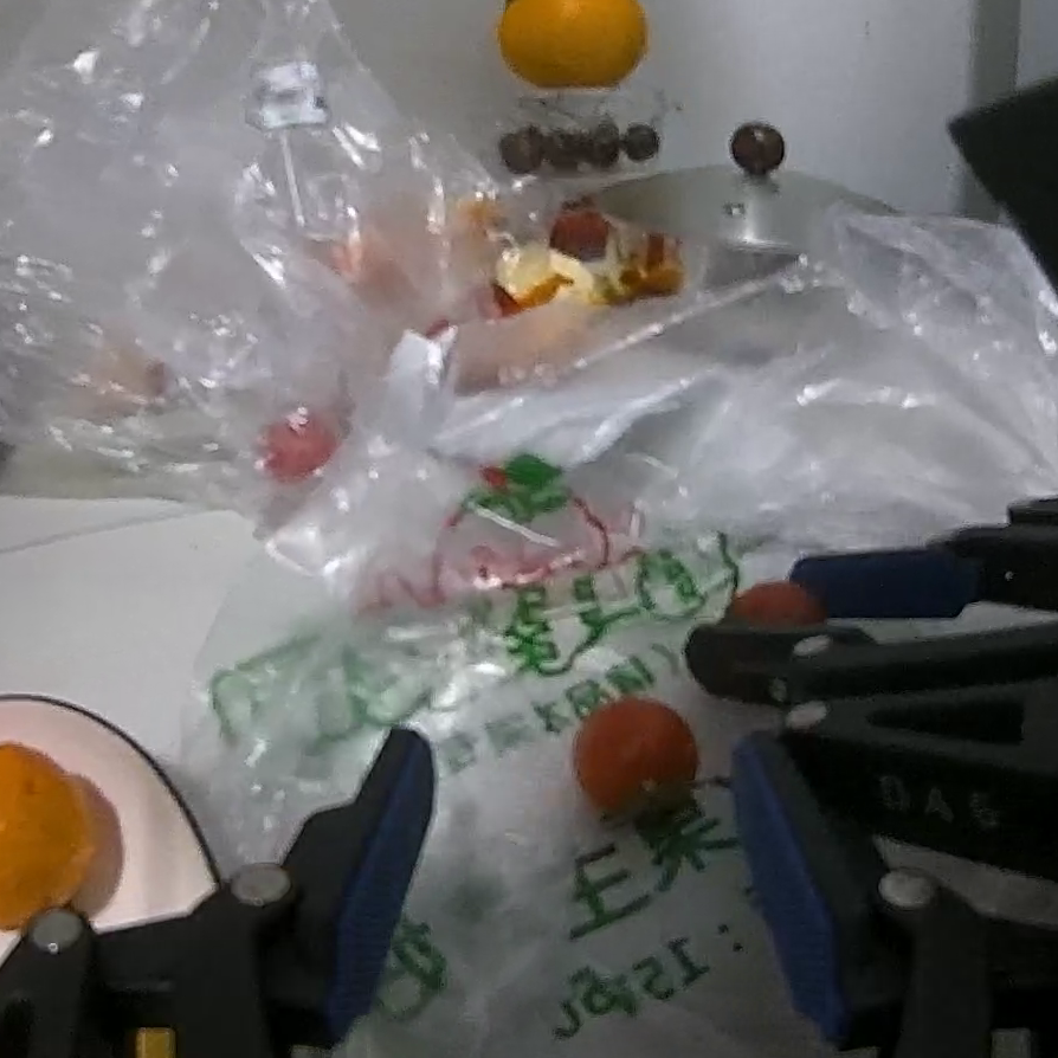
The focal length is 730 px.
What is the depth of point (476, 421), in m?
0.186
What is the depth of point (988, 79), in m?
0.611
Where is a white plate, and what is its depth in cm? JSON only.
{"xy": [150, 869], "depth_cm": 13.0}
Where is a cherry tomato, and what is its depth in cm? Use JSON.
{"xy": [637, 752], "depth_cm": 15.0}
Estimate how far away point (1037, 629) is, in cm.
10.0
